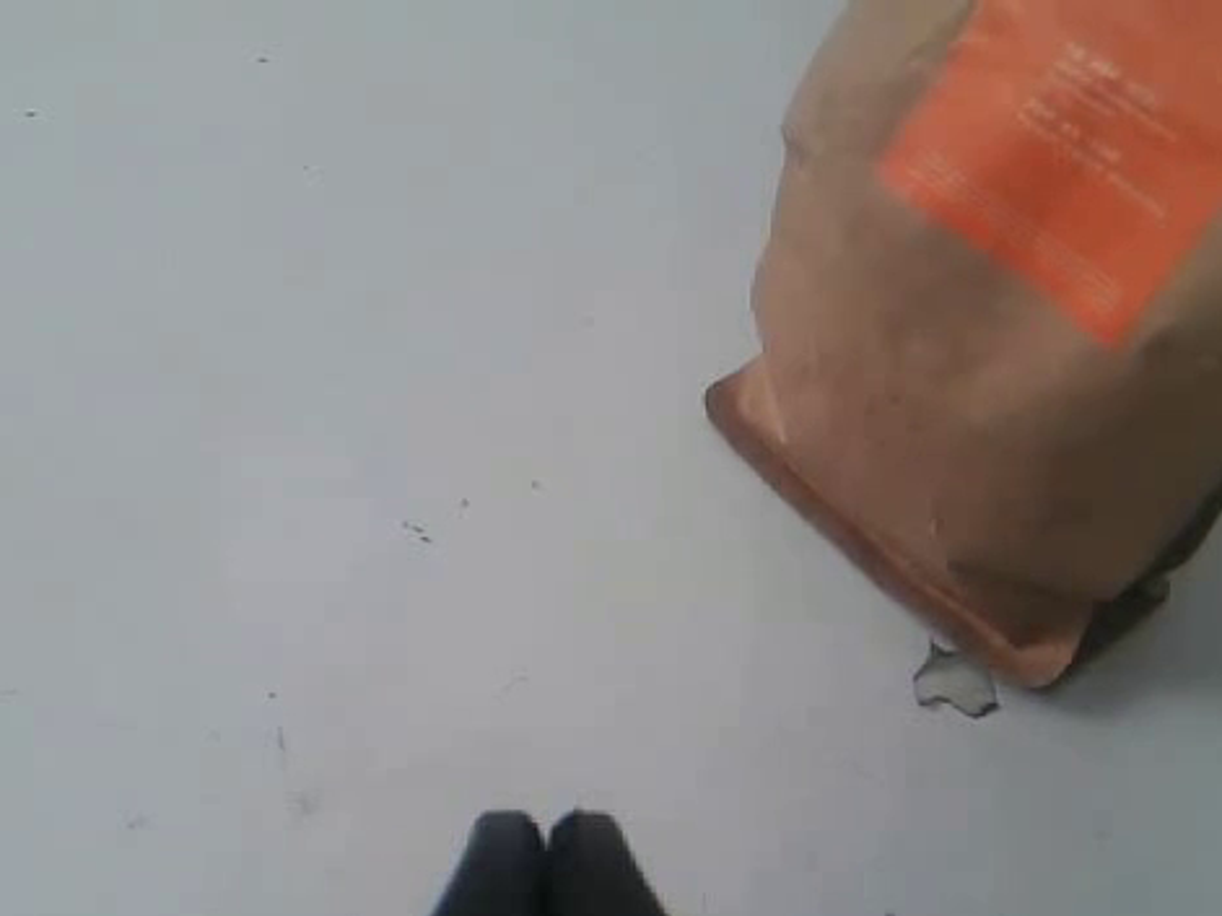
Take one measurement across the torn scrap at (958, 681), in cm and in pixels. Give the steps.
Physical size ~ 2.0 cm
Opposite edges: (918, 672), (998, 691)
Size in pixels = sqrt((998 - 918)**2 + (691 - 672)**2) = 82 px
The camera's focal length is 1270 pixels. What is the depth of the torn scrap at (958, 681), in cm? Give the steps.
Depth = focal length * physical size / size in pixels = 1270 * 2.0 / 82 = 31.0 cm
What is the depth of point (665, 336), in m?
0.382
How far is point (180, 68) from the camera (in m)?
0.440
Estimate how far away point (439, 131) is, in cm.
43.3
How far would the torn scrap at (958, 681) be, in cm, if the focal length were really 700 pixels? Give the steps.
Depth = focal length * physical size / size in pixels = 700 * 2.0 / 82 = 17.1 cm
